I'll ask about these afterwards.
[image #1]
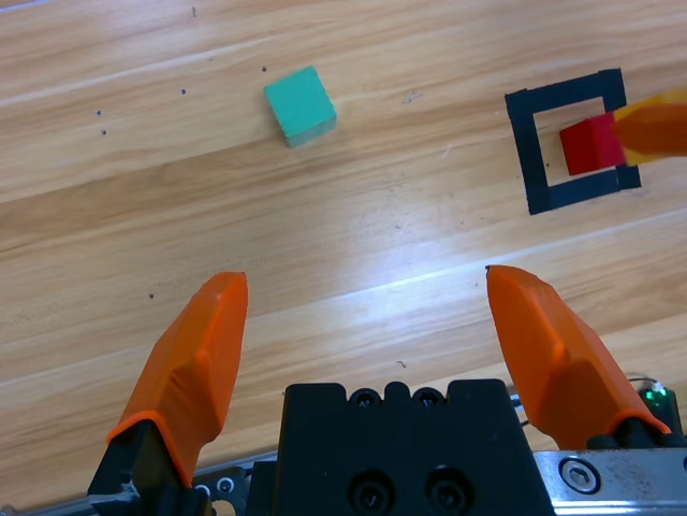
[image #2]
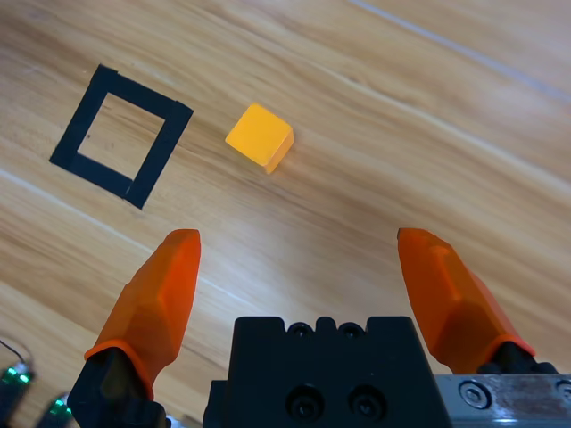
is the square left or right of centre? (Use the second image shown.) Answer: left
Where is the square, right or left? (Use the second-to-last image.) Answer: right
